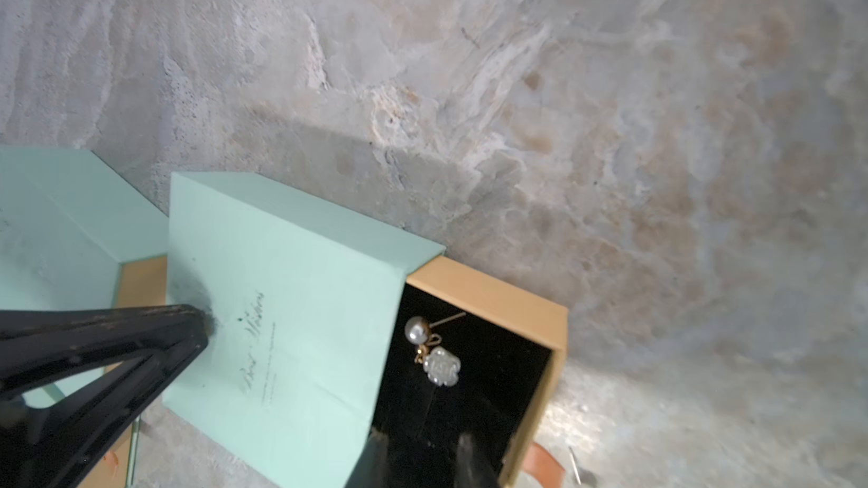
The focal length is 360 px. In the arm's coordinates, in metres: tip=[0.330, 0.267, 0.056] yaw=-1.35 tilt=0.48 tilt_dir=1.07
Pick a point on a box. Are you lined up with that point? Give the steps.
Box: pixel (79, 232)
Spot straight below the gripper: (452, 410)
Error right in the picture ≈ -0.157 m
Error up in the picture ≈ 0.050 m
Picture right, in the arm's axes = (cos(yaw), sin(yaw)) = (cos(-1.35), sin(-1.35)) = (0.219, -0.976)
Picture up, in the arm's axes = (-sin(yaw), cos(yaw)) = (0.976, 0.219)
Move = error right × picture right + error up × picture up = -0.157 × (0.219, -0.976) + 0.050 × (0.976, 0.219) = (0.014, 0.164) m
New position = tip + move = (0.330, 0.267) + (0.014, 0.164) = (0.344, 0.431) m
Length of the move = √(0.014² + 0.164²) = 0.165 m
Lined up (within 0.02 m)? 0.165 ≥ 0.02, so no
